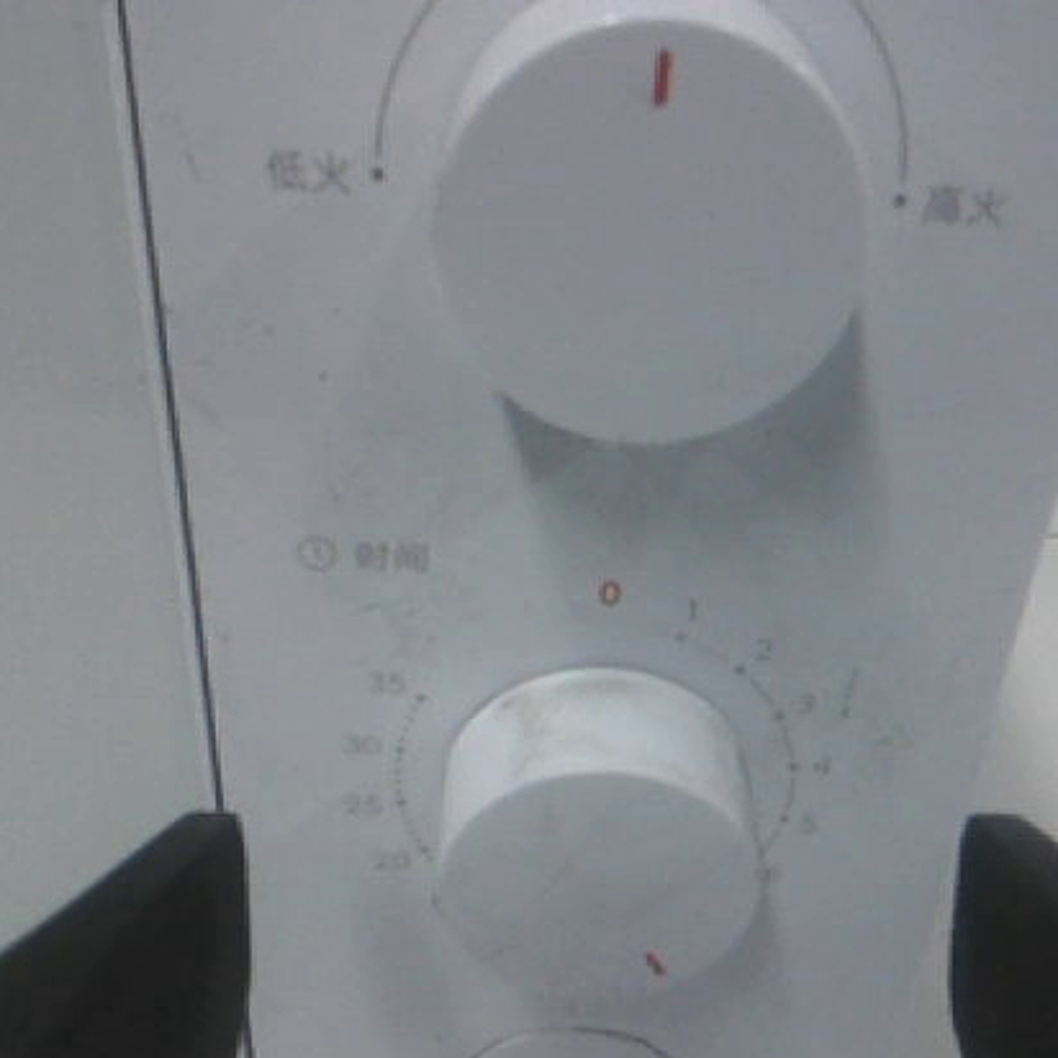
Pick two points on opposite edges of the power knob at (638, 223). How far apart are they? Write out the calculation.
True span ≈ 3.5 cm
Edge pixels: (432, 223), (861, 223)
Span in the image = 861 - 432 = 429 px
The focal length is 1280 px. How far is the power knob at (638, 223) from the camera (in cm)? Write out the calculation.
Depth = focal length * true span / span in the image = 1280 * 3.5 / 429 = 10.4 cm
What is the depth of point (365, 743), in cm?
15.5
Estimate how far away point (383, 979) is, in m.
0.18
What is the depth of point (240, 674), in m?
0.15
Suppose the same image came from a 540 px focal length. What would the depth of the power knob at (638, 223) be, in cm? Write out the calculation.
Depth = focal length * true span / span in the image = 540 * 3.5 / 429 = 4.4 cm
